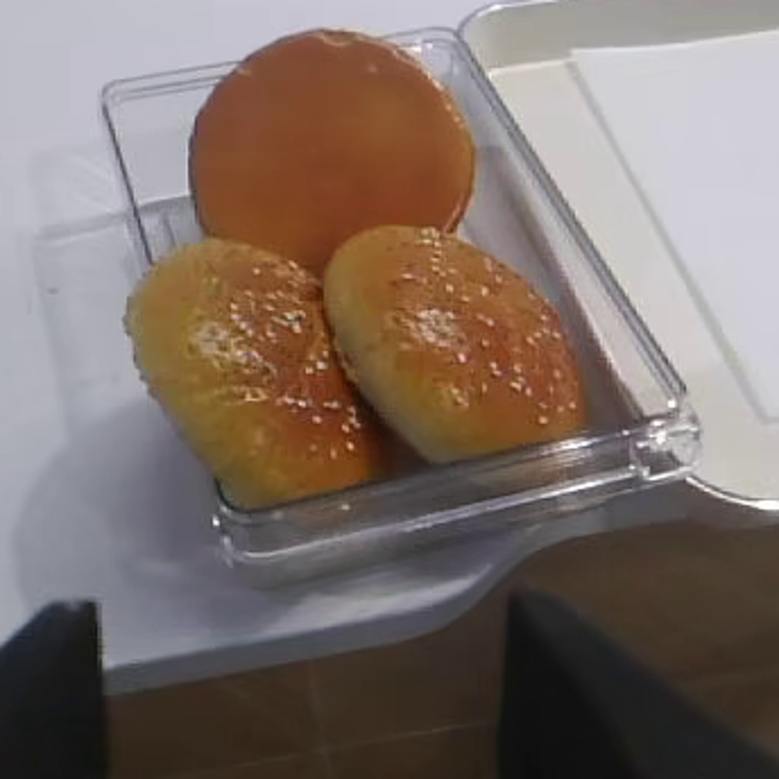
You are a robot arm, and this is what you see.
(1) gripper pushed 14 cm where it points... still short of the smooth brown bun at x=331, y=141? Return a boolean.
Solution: True
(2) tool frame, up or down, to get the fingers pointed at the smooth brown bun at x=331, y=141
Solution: up
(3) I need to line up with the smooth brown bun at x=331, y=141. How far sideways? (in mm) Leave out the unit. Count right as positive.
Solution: +13
